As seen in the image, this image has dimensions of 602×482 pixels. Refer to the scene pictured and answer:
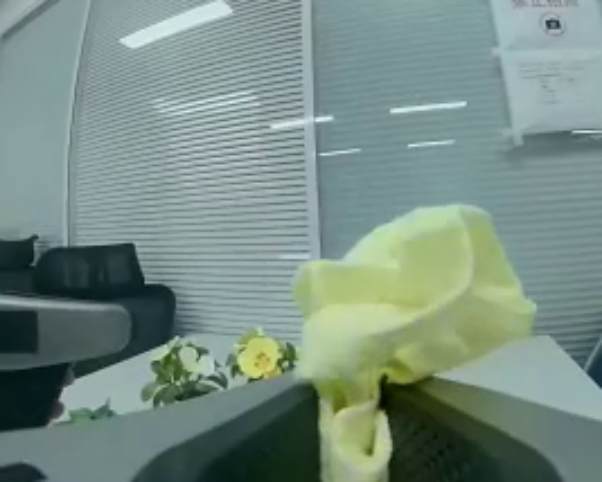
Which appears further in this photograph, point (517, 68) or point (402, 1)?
point (402, 1)

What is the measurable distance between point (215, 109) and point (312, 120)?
34.8 centimetres

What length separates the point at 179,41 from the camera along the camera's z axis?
112.1cm

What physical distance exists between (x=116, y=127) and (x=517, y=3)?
1.454 meters

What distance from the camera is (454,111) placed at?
0.794m

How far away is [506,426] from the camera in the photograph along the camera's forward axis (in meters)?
0.064

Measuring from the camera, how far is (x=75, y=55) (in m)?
1.366

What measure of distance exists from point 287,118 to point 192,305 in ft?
2.180

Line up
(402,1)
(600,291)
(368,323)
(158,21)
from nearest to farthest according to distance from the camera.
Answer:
(368,323)
(600,291)
(402,1)
(158,21)

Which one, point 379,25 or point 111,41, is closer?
point 379,25

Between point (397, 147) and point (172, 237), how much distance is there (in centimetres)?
77.9

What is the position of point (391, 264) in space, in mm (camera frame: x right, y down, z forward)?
(25, 7, 93)

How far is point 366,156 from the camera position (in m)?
0.890

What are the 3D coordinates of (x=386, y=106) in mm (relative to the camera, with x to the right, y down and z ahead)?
(229, -366, 861)

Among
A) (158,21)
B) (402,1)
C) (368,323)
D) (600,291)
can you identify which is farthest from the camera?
(158,21)

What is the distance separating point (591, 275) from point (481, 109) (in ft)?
1.728

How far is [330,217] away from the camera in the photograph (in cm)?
93.6

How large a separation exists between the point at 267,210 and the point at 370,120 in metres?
0.395

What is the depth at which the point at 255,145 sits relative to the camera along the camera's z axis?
3.304ft

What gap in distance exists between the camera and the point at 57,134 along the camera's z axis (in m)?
1.396

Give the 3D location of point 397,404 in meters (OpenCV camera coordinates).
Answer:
(0.028, 0.049, 0.095)

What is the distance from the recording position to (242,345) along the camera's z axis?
0.490 metres

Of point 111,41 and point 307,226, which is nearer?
point 307,226
